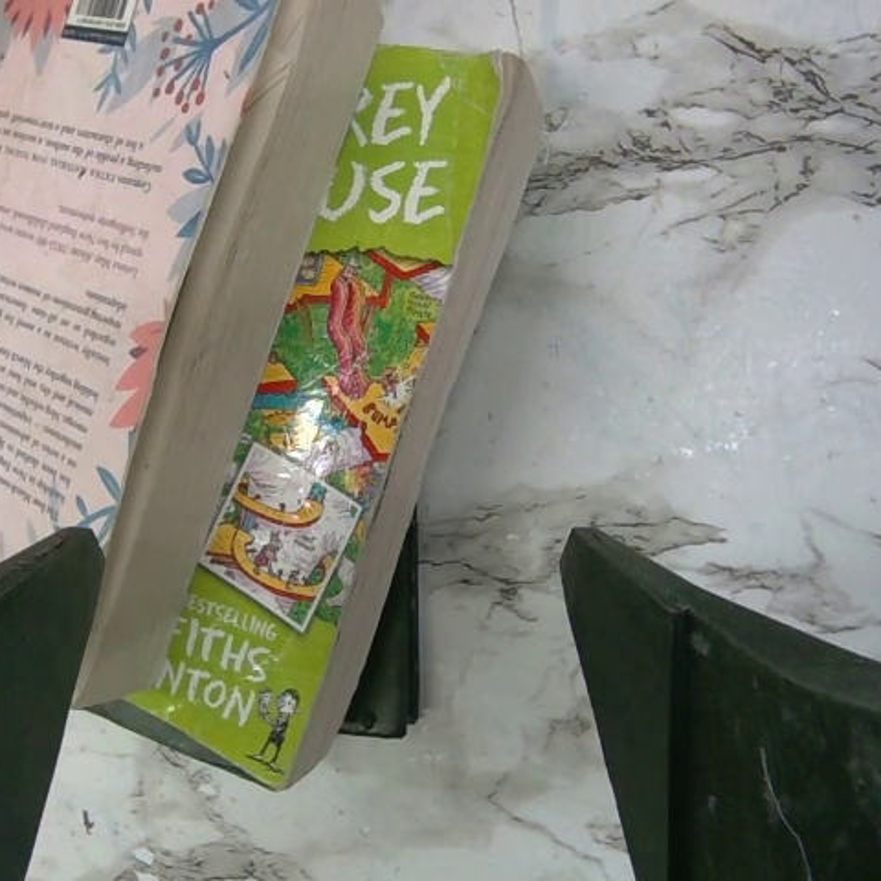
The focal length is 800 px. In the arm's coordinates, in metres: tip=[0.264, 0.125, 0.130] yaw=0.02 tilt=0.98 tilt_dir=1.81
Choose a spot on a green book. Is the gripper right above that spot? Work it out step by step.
Green book: pixel (245, 705)
Going straight down, the gripper lands at: (449, 523)
Error right in the image: about -0.045 m
Error up in the image: about -0.047 m
Image right, in the arm's axes = (cos(yaw), sin(yaw)) = (cos(0.02), sin(0.02)) = (1.000, 0.020)
Image up, in the arm's axes = (-sin(yaw), cos(yaw)) = (-0.020, 1.000)
Move = error right * image right + error up * image up = -0.045 * (1.000, 0.020) + (-0.047) * (-0.020, 1.000) = (-0.044, -0.048) m
Goal = tip + move = (0.264, 0.125) + (-0.044, -0.048) = (0.220, 0.077) m
Length of the move = sqrt((-0.044)^2 + (-0.048)^2) = 0.065 m
Lined up (within 0.02 m)? 0.065 >= 0.02, so no
